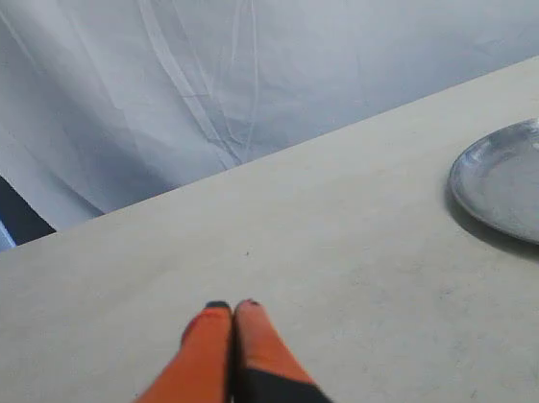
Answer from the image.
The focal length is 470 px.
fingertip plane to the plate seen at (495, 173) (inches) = 14.0
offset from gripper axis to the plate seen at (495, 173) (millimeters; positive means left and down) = [-262, 61]
